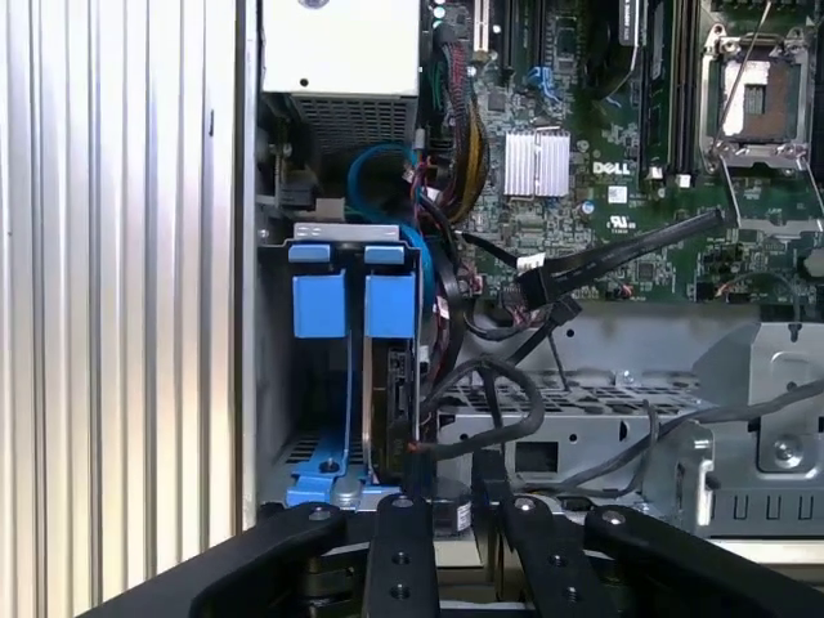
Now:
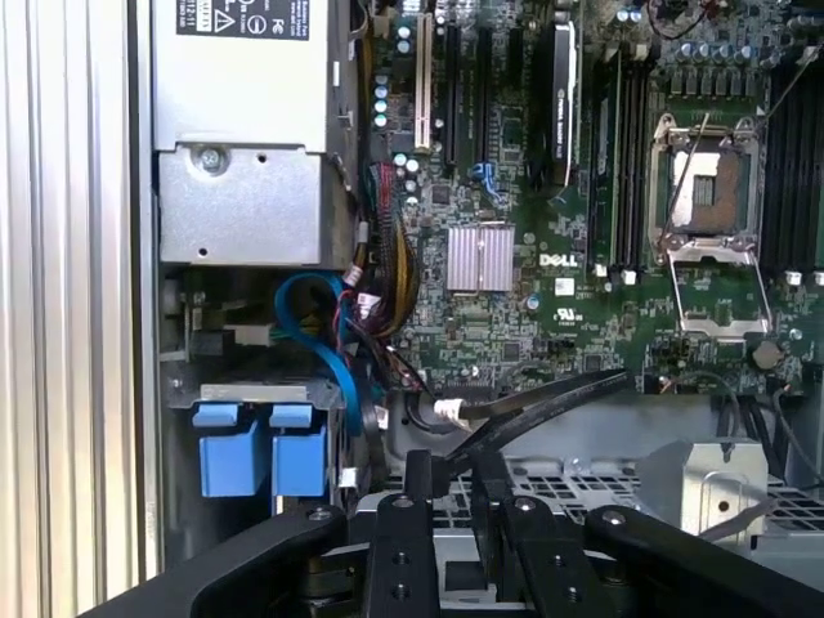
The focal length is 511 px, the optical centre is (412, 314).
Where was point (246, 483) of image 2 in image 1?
[337, 324]
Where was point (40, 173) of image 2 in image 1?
[99, 84]
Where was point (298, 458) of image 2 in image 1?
[390, 298]
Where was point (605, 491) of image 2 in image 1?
[661, 394]
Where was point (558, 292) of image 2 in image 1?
[611, 200]
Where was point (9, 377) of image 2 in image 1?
[64, 288]
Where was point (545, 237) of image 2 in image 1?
[598, 145]
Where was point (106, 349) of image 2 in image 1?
[160, 260]
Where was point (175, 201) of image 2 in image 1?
[278, 32]
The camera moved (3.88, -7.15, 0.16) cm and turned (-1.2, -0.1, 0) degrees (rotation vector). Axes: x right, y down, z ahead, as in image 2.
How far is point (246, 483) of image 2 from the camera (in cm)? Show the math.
In image 1: (337, 324)
Lens distortion: small
With the camera's turn undone = (337, 324) rotated by (1.2, 0.1, 0) degrees = (338, 313)
Disparity in y = 313 - 483 = -170 px
Pixels from centre = 313 - 314 = -1 px
Depth = (focal length × move down - pixels from centre × move ahead) / disparity = (511 × (-7.15) - (-1) × 0.16) / (-170) = (-3653.65 - (-0.16)) / (-170) = -3653.49 / (-170) = 21.5 cm
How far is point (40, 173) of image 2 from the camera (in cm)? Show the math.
In image 1: (99, 84)
Lens distortion: small
With the camera's turn undone = (99, 84) rotated by (1.2, 0.1, 0) degrees = (97, 71)
Disparity in y = 71 - 173 = -102 px
Pixels from centre = 71 - 314 = -243 px
Depth = (focal length × move down - pixels from centre × move ahead) / disparity = (511 × (-7.15) - (-243) × 0.16) / (-102) = (-3653.65 - (-38.88)) / (-102) = -3614.77 / (-102) = 35.4 cm
